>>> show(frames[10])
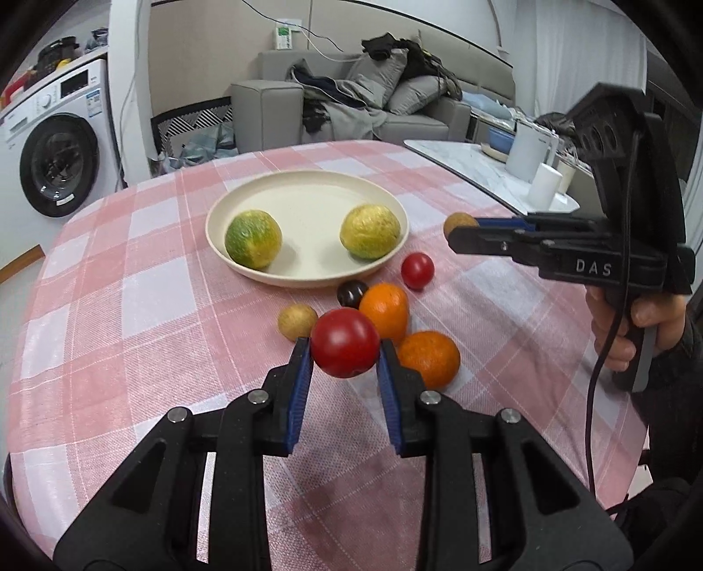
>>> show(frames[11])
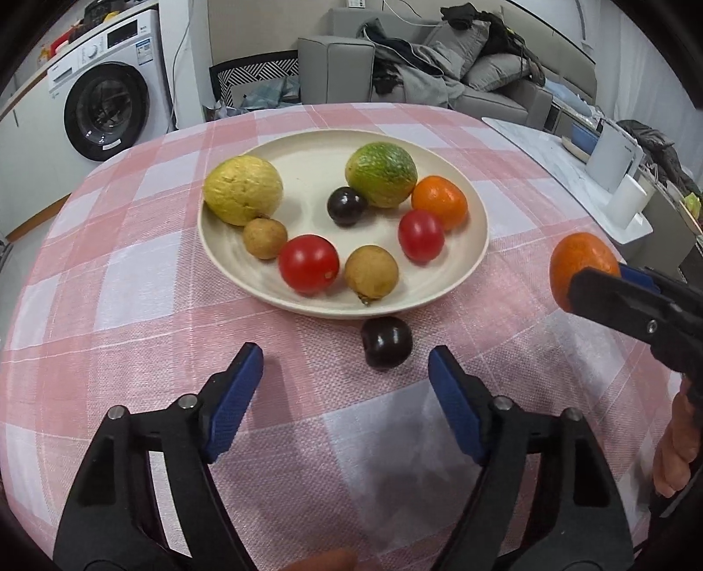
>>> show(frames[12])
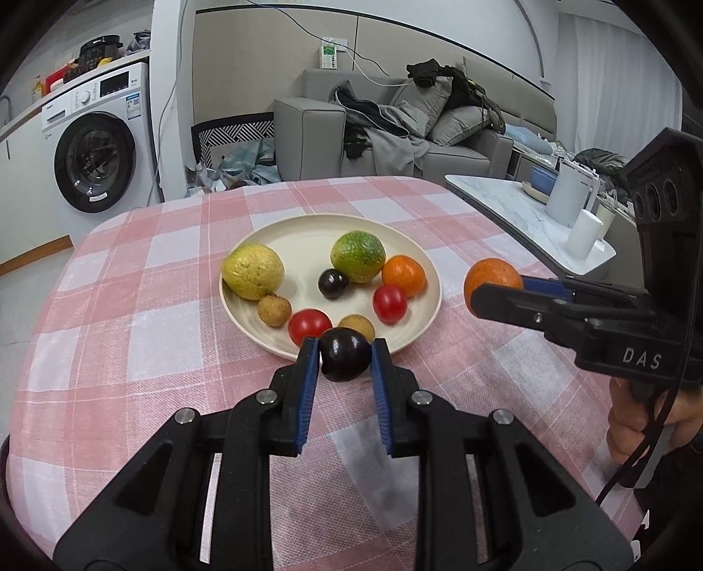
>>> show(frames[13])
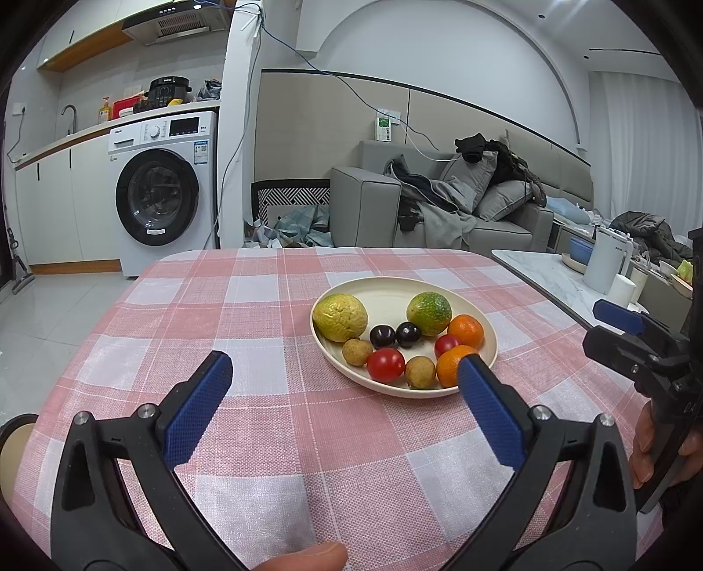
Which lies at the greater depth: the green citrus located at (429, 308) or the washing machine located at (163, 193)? washing machine
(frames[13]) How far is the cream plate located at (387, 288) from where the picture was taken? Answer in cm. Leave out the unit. 35.0
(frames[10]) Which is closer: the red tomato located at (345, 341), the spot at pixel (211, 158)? red tomato located at (345, 341)
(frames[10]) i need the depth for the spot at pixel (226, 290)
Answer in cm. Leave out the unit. 20.4
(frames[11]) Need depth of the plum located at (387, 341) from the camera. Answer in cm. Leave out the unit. 11.3
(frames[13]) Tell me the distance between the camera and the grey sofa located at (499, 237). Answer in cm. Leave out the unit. 129.8
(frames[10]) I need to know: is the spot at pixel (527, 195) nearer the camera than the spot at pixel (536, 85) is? yes
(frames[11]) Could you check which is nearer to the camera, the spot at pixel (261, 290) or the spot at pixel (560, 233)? spot at pixel (261, 290)
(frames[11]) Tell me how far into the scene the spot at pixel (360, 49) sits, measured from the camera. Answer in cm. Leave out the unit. 70.8
